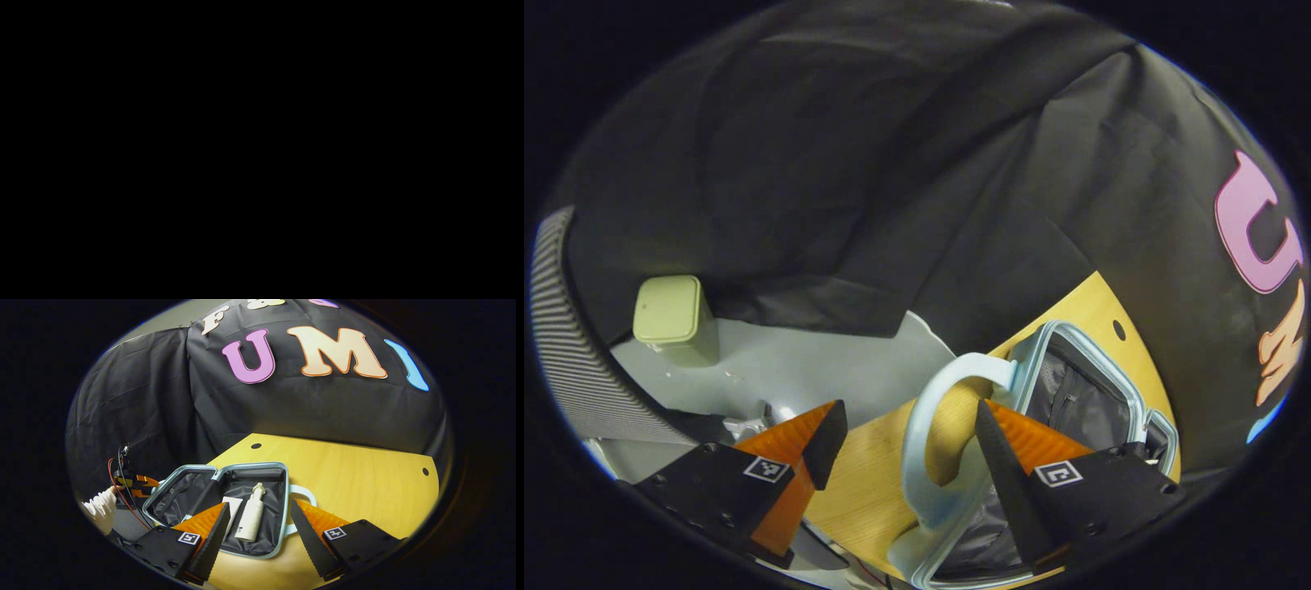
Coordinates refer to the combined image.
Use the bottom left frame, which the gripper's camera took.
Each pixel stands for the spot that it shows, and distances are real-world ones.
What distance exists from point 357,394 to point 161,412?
1.249 metres

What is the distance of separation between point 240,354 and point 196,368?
496 mm

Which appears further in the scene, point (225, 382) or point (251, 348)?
point (225, 382)

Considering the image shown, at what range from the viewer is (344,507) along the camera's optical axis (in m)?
0.274

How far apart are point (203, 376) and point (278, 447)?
0.835 m

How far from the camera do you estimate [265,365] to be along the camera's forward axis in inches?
20.86

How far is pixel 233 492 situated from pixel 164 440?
85.2 centimetres

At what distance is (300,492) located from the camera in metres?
0.329

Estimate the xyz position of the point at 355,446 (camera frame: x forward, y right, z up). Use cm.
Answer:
(50.9, 47.3, 0.6)

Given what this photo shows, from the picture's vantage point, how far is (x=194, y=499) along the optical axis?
348mm

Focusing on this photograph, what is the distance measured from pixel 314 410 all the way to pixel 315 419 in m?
0.051

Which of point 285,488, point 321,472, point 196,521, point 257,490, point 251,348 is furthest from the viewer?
point 251,348

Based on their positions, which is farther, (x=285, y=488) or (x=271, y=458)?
(x=271, y=458)

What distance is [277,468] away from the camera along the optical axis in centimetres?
42.4

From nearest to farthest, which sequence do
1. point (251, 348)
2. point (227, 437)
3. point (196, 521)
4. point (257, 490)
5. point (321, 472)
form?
point (196, 521) < point (257, 490) < point (321, 472) < point (251, 348) < point (227, 437)

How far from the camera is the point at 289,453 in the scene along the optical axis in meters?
0.602

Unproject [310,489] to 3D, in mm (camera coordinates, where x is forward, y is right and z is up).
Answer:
(381, 168, -152)

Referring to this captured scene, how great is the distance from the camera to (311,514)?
0.330 feet

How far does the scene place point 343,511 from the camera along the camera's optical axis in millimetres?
264

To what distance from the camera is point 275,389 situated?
1.929ft

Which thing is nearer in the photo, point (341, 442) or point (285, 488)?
point (285, 488)

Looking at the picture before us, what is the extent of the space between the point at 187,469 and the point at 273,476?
1.145ft

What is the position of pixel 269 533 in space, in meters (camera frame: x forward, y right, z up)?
(0.258, 0.028, -0.241)
